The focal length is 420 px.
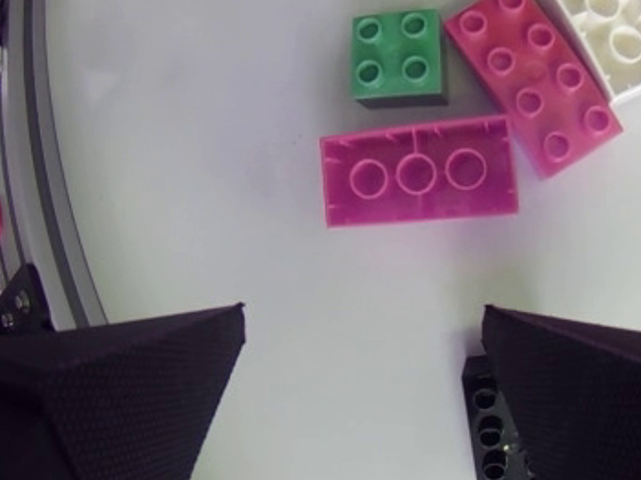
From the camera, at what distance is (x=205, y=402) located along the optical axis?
0.313ft

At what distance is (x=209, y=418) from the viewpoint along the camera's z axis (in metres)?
0.10

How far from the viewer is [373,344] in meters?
0.16

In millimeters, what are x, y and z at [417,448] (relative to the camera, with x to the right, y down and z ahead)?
(39, 90, 159)

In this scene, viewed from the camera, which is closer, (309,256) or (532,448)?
(532,448)

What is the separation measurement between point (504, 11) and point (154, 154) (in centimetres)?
17.7

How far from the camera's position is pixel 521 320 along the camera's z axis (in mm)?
88

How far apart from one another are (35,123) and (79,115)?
0.137ft

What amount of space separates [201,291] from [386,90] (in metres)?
0.13

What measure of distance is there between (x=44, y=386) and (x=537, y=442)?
0.316 feet

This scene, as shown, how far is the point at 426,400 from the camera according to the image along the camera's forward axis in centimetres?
15.5

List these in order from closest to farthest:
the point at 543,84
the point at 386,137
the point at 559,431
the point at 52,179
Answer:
the point at 559,431 → the point at 543,84 → the point at 386,137 → the point at 52,179

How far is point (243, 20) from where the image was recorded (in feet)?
0.57

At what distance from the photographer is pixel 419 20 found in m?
0.12

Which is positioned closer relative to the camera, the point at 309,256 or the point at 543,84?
the point at 543,84

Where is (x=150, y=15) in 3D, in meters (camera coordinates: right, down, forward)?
(-0.103, -0.126, 0.202)

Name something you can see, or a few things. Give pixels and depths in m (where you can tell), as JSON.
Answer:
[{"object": "red long brick", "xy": [419, 170], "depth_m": 0.129}, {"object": "white brick", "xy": [601, 8], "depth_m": 0.096}, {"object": "black long brick", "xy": [504, 431]}, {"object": "small green brick", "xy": [399, 55], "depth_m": 0.128}]

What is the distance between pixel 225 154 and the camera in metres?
0.18
